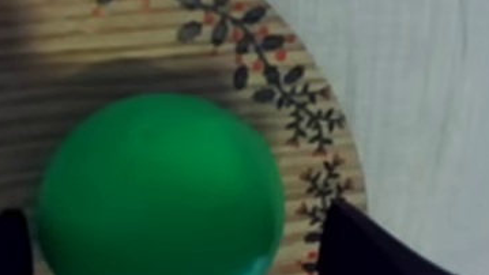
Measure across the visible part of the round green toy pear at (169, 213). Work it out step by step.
Actual size ≈ 6.7 cm
Endpoints: (37, 213), (282, 213)
Size in pixels = 282 − 37 = 245 px
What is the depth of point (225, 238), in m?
0.132
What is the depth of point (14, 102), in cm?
16.3
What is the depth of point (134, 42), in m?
0.168
